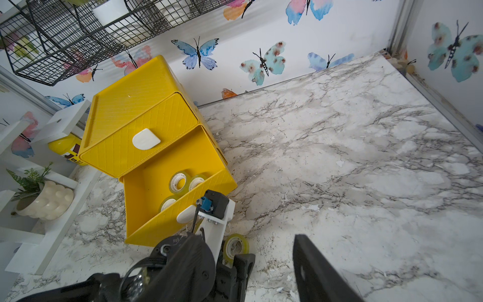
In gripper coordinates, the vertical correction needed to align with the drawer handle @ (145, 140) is 27 millimeters down.
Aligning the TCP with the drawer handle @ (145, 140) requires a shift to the left.
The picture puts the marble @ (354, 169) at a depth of 340 millimeters.
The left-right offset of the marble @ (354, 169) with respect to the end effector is 223 millimeters right.
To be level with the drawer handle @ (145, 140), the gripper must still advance 201 millimeters.
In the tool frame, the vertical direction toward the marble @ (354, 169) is down.
